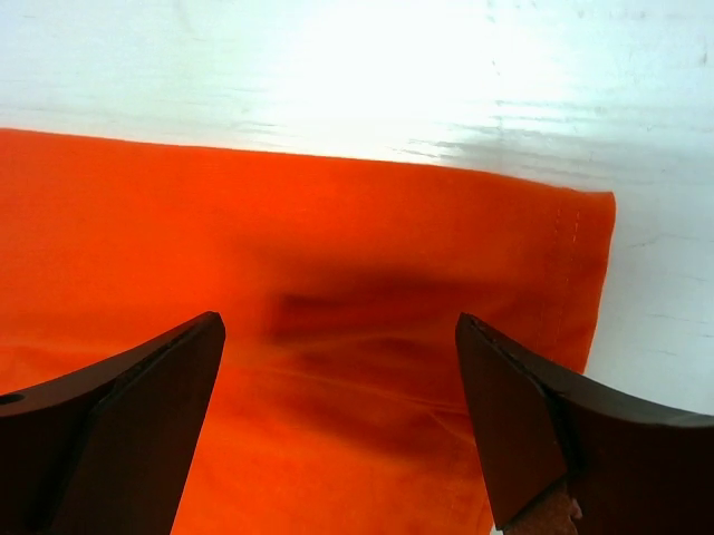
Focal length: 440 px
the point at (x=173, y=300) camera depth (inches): 7.7
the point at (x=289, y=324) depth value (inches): 7.3
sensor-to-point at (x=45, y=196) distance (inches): 8.0
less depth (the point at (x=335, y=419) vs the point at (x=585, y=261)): point at (x=585, y=261)
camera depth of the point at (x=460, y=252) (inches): 6.5
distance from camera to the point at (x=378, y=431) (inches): 7.3
